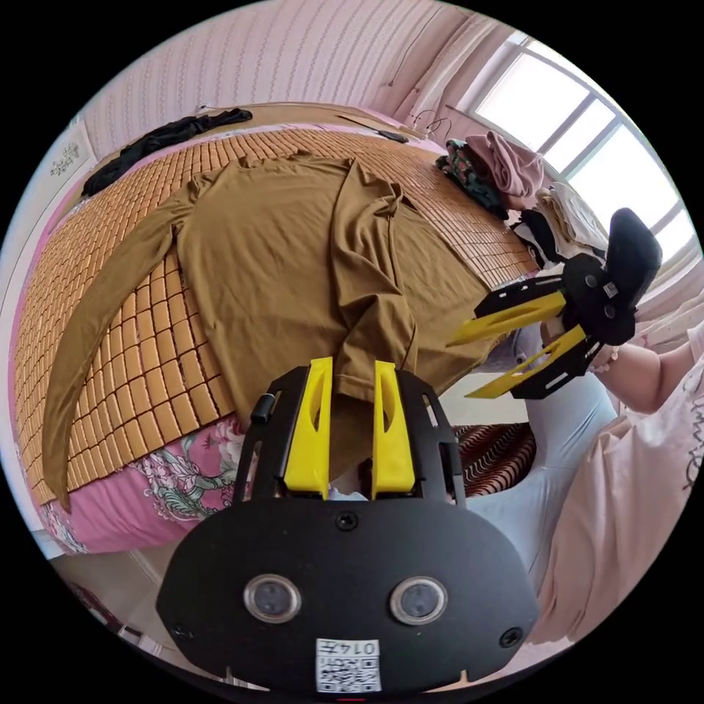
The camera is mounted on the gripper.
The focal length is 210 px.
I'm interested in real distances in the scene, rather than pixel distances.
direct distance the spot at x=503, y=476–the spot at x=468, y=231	26.8 inches
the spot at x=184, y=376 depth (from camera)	8.1 inches
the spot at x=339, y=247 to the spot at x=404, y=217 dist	9.3 inches
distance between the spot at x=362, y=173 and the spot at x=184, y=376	25.6 inches
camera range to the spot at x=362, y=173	17.7 inches
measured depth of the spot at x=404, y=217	16.7 inches
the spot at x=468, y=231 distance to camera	20.5 inches
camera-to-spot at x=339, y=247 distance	12.7 inches
